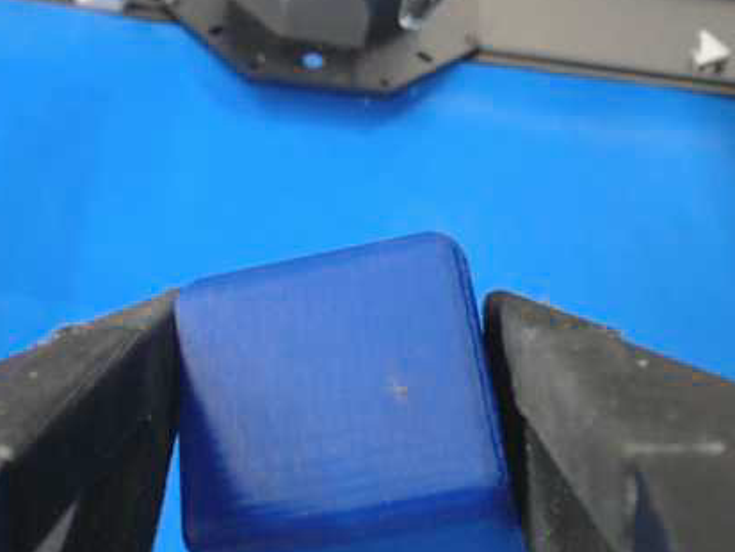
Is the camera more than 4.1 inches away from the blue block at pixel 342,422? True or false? true
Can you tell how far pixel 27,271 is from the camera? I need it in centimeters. I'd estimate 56.6 centimeters.
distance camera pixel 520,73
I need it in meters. I'd say 0.716 meters.
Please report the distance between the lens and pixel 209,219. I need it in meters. 0.610 meters from the camera.
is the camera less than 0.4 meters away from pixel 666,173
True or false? false
